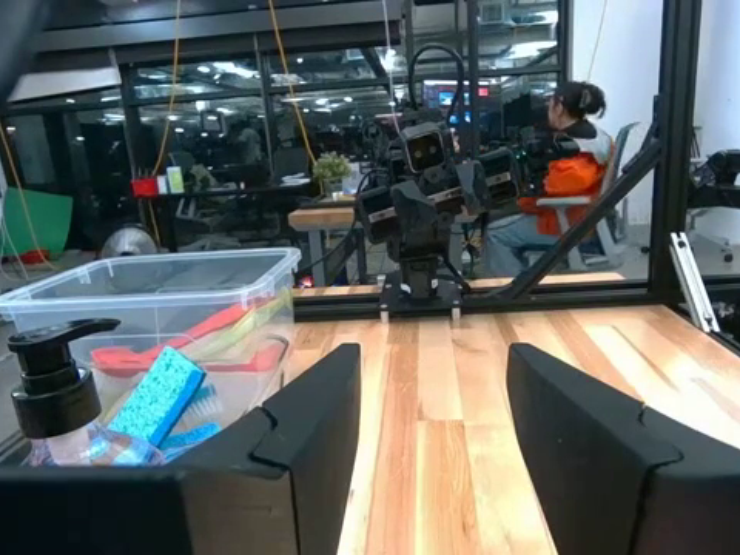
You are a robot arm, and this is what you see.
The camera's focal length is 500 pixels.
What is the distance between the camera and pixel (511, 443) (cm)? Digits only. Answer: 42.8
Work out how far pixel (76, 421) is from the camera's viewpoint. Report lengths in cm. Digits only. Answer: 22.3
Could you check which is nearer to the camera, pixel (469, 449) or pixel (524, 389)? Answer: pixel (524, 389)
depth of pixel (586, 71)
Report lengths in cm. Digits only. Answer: 390.5
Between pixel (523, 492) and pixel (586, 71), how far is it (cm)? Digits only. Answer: 428.9
